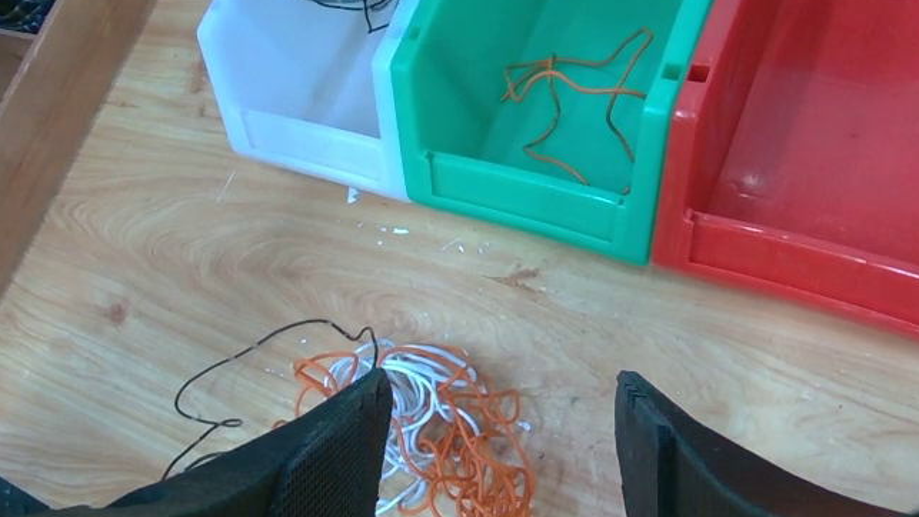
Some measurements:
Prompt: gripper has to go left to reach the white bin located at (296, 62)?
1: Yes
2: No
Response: 1

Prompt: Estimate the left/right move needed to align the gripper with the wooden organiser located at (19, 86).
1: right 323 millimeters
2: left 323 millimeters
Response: 2

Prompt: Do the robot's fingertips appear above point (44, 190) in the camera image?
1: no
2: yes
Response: 1

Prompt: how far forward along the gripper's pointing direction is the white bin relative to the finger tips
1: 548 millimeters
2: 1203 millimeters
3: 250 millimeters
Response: 3

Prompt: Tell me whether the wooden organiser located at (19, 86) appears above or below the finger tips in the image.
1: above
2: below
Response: 1

